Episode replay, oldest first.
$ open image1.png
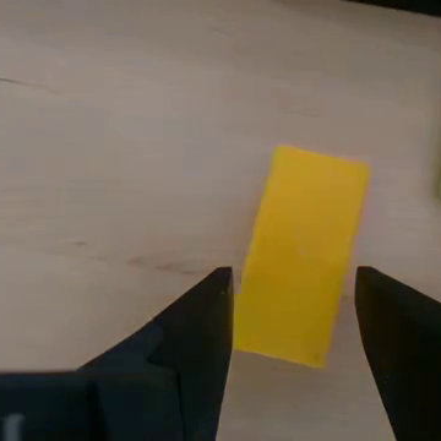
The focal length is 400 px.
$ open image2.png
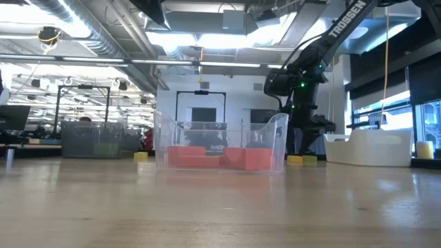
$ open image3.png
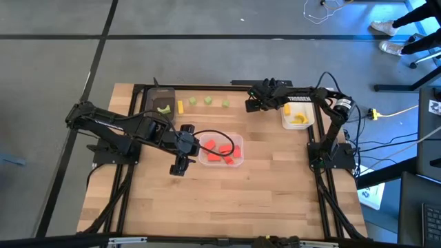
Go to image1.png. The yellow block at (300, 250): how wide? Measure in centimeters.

3.0

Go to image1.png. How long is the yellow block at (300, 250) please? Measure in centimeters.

6.2

